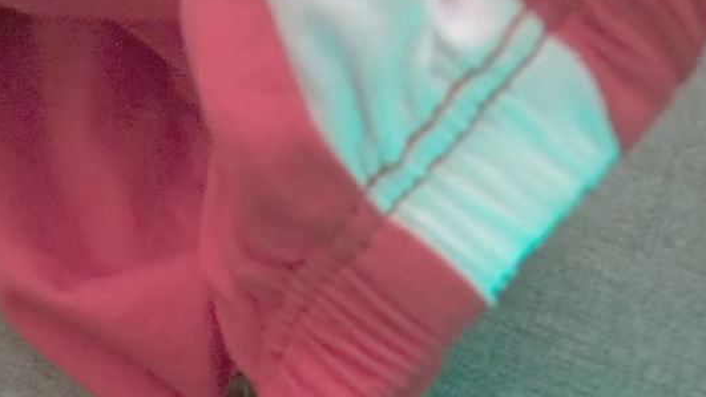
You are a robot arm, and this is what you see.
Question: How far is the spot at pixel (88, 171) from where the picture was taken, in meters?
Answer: 0.114m

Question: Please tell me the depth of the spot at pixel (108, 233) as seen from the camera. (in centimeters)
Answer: 10.9cm

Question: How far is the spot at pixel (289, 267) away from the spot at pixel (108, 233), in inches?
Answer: 2.0in

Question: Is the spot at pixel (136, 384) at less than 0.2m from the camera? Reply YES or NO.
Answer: YES

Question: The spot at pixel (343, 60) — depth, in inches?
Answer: 2.6in

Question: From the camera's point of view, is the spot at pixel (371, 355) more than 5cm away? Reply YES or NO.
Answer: YES

